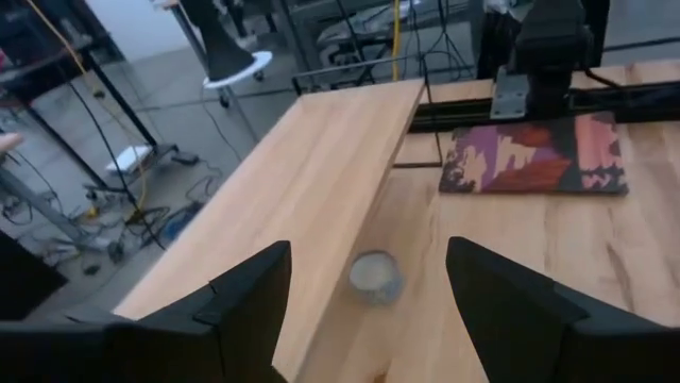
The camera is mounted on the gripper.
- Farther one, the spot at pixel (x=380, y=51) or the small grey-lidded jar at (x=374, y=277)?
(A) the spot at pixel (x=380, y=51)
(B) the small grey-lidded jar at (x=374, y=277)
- (A) the spot at pixel (x=380, y=51)
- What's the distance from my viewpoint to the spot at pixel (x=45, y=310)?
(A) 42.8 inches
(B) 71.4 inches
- (B) 71.4 inches
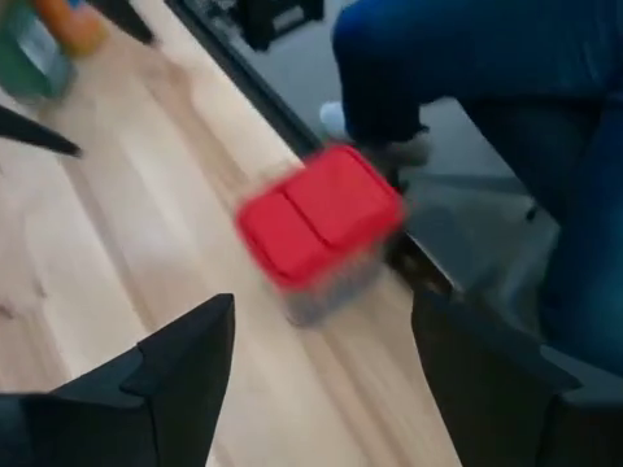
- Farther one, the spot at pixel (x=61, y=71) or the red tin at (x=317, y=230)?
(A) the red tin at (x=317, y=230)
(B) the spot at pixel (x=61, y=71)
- (B) the spot at pixel (x=61, y=71)
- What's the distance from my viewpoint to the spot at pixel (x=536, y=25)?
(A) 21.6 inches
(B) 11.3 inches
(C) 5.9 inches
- (A) 21.6 inches
